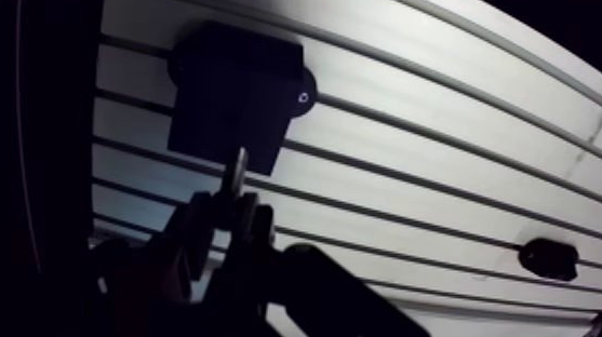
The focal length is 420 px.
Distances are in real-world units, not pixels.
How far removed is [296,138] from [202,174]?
95mm

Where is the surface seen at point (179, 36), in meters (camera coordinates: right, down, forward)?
(-0.093, -0.101, 0.297)

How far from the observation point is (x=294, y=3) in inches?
11.17

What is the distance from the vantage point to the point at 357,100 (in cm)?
33.0

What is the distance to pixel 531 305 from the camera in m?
0.53

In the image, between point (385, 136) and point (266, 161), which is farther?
point (385, 136)

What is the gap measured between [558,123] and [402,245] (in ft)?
0.68

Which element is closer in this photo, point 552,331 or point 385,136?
point 385,136

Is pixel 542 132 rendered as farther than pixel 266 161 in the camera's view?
Yes

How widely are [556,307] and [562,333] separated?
0.256ft

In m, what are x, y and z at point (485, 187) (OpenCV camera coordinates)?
(0.184, 0.019, 0.385)

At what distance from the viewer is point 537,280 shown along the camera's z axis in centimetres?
48.8

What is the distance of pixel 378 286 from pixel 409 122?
222 millimetres

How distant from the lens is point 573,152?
0.36 meters

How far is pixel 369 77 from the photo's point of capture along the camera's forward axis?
1.045ft

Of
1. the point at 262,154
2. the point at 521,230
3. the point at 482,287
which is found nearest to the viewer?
the point at 262,154

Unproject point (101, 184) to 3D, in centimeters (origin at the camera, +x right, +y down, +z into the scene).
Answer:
(-20.0, 1.6, 38.1)

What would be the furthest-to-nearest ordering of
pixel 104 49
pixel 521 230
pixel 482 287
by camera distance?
pixel 482 287 > pixel 521 230 > pixel 104 49

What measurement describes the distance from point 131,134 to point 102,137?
3.5 cm

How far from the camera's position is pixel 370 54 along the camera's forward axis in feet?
1.03

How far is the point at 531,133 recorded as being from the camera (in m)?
0.35

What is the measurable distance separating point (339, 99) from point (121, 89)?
0.18m

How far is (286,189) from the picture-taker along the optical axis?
15.40 inches
